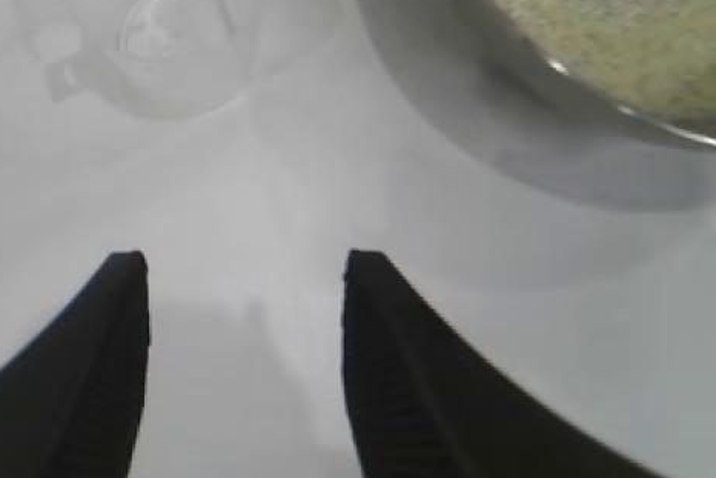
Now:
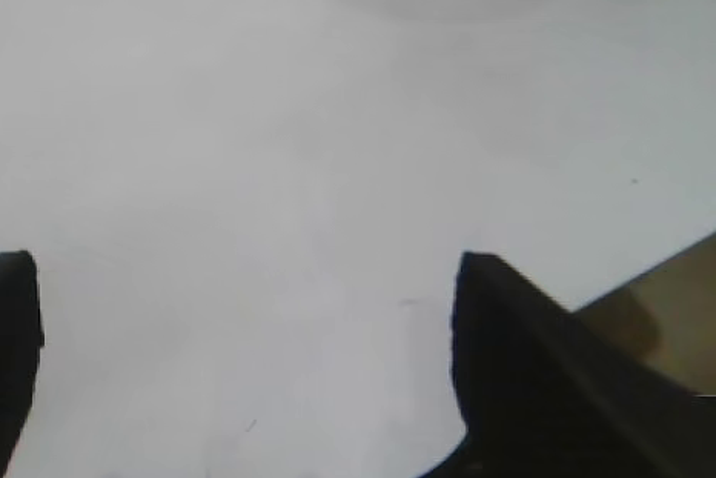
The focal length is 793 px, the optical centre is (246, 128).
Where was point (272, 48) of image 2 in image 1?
[281, 328]
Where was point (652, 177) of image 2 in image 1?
out of view
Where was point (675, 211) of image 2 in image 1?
out of view
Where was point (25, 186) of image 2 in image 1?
out of view
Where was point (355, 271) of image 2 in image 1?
out of view
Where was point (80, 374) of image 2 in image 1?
out of view
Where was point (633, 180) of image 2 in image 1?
out of view
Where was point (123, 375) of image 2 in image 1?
out of view
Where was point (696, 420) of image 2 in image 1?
on the gripper
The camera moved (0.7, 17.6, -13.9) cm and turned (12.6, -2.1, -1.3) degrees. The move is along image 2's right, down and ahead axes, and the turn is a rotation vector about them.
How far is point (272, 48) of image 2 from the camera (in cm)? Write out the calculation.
Same point in image 1: (281, 328)
Lens distortion: small
Without the rotation = (281, 328) rotated by (-12.6, 2.1, 1.3) degrees = (308, 530)
Disparity in y = 530 - 48 = 482 px
Pixels from centre = 530 - 128 = 402 px
Depth = (focal length × move down - pixels from centre × move ahead) / disparity = (793 × 17.6 - 402 × (-13.9)) / 482 = (13956.8 - (-5587.8)) / 482 = 19544.6 / 482 = 40.5 cm
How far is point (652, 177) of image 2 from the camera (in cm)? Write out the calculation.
Same point in image 1: out of view, so can't triangulate
Depth ≈ 36.5 cm
